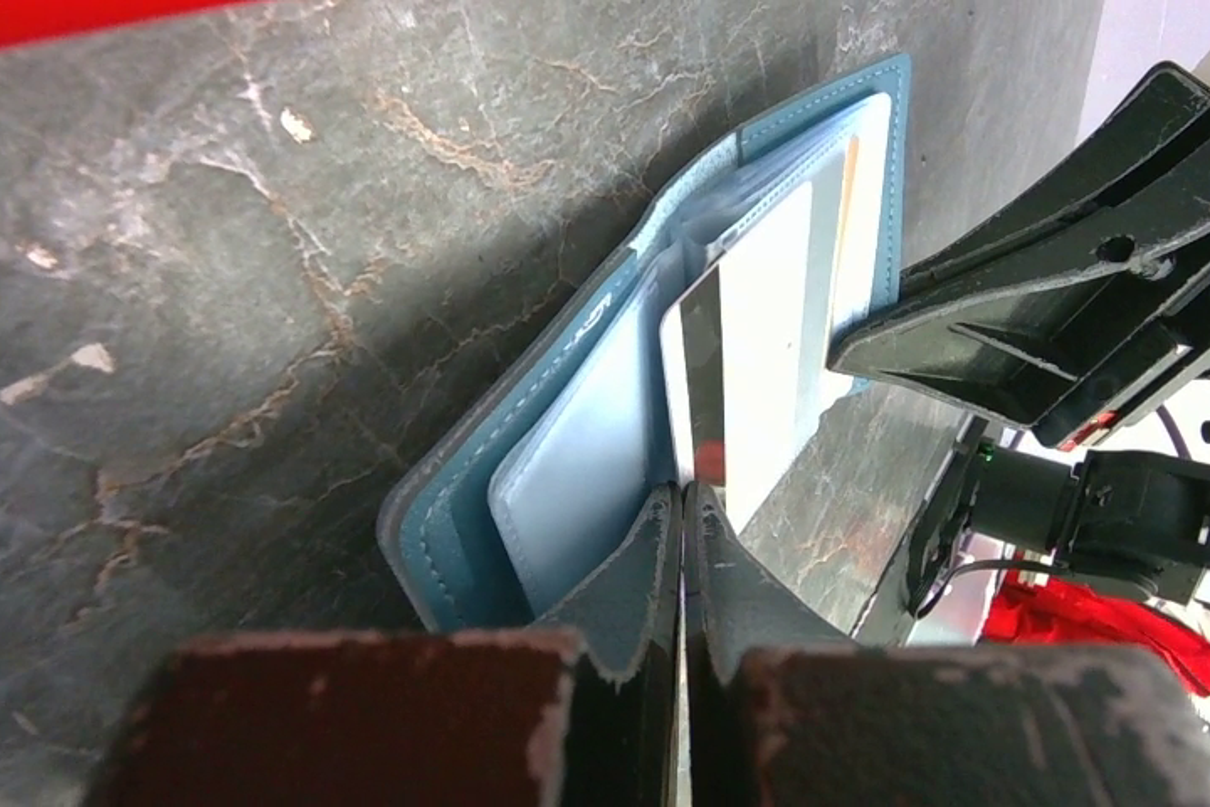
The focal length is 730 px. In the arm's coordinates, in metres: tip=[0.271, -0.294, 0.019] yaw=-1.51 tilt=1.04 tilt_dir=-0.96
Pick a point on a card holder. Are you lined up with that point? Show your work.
Card holder: pixel (441, 537)
Where the gripper would land if lowered vertically: (632, 478)
Offset right in the image ~ -0.056 m
Offset up in the image ~ 0.021 m (measured parallel to the ground, though from here the point appears below the landing spot)
Image right, in the arm's axes = (cos(yaw), sin(yaw)) = (cos(-1.51), sin(-1.51)) = (0.061, -0.998)
Image up, in the arm's axes = (-sin(yaw), cos(yaw)) = (0.998, 0.061)
Move = offset right * image right + offset up * image up = -0.056 * (0.061, -0.998) + 0.021 * (0.998, 0.061) = (0.018, 0.057) m
New position = tip + move = (0.271, -0.294) + (0.018, 0.057) = (0.289, -0.237) m
Distance to move = sqrt(0.018**2 + 0.057**2) = 0.060 m
Lined up (within 0.02 m)? 0.060 >= 0.02, so no
